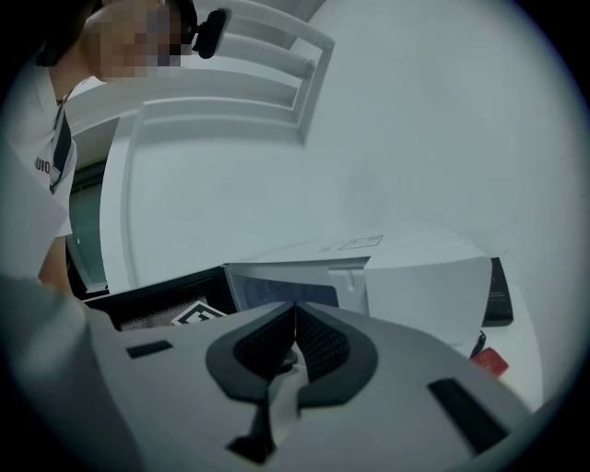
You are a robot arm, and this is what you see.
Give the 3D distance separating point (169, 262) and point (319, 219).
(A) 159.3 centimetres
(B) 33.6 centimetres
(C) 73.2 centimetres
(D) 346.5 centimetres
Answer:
(C) 73.2 centimetres
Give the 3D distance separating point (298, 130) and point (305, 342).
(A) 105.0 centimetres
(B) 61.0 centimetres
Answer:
(A) 105.0 centimetres
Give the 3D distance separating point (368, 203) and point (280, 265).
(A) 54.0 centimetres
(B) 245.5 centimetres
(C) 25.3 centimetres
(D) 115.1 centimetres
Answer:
(A) 54.0 centimetres
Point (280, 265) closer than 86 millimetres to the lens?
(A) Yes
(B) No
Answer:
(B) No
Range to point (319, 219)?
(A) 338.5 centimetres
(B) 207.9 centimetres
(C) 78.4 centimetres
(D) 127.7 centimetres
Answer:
(C) 78.4 centimetres
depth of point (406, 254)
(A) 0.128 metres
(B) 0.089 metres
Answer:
(B) 0.089 metres
